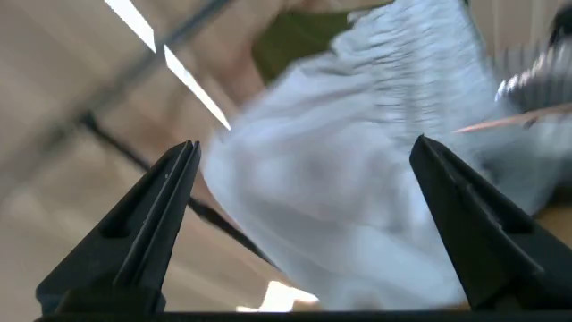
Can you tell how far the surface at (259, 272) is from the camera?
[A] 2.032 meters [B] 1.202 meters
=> [B] 1.202 meters
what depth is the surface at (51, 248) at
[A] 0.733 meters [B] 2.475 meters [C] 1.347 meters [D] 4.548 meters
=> [A] 0.733 meters
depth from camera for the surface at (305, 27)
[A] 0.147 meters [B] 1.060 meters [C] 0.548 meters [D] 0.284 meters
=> [C] 0.548 meters
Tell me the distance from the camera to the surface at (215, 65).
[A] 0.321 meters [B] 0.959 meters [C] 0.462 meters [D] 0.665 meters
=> [D] 0.665 meters
